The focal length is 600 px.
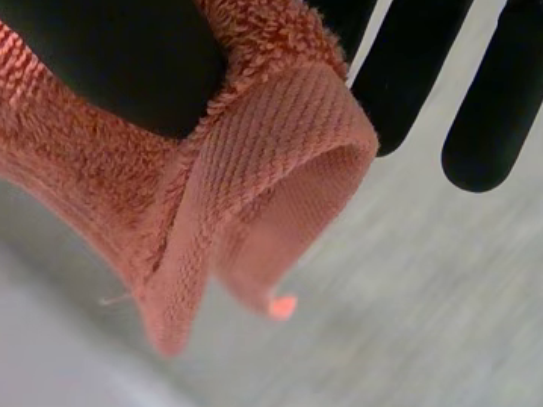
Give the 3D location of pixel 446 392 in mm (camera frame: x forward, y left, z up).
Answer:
(533, -156, -168)

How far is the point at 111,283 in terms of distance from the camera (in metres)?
0.588

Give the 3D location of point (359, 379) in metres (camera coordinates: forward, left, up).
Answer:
(0.548, -0.080, -0.159)

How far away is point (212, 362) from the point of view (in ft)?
1.884

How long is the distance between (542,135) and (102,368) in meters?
0.443

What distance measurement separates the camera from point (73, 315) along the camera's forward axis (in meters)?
0.594

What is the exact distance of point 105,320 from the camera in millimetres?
591

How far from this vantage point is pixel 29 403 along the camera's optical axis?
45.6 centimetres

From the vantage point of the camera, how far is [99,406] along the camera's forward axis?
1.656ft

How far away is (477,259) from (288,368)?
19.8 cm

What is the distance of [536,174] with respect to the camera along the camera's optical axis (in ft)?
1.662

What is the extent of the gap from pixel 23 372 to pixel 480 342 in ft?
1.250

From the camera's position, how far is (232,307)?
1.860 feet

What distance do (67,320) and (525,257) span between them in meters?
0.428

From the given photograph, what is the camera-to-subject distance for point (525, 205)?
0.510 meters

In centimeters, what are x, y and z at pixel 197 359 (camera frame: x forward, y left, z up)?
(57.7, 7.0, -14.7)
